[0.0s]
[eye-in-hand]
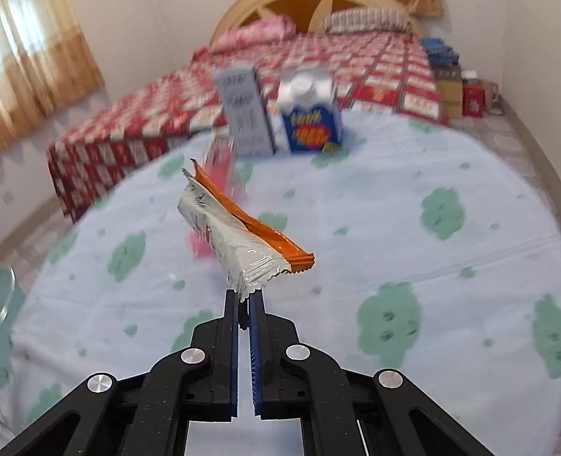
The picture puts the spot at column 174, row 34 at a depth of 255.4 centimetres.
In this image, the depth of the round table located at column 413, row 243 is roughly 23.8 centimetres.
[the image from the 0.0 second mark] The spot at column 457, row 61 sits 157.6 centimetres from the camera.
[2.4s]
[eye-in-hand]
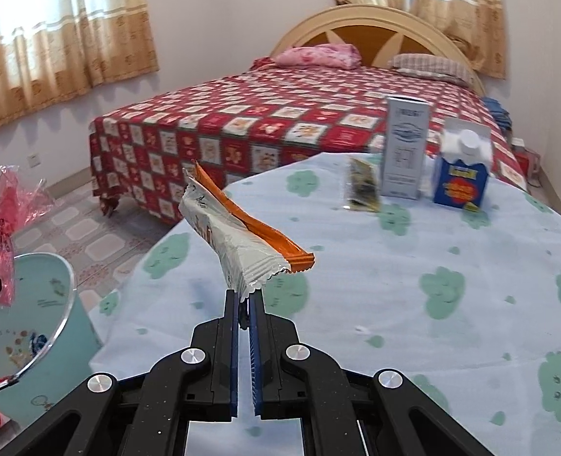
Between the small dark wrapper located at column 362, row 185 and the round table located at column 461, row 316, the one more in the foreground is the round table.
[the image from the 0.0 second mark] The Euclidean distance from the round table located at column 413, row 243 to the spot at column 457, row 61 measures 209.7 centimetres.
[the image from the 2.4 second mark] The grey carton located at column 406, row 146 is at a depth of 34.9 centimetres.
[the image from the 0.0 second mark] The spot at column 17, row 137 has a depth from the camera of 146.6 centimetres.
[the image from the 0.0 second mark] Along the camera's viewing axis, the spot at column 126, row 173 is 95.5 centimetres out.
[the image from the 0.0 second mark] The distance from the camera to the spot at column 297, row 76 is 35.4 centimetres.
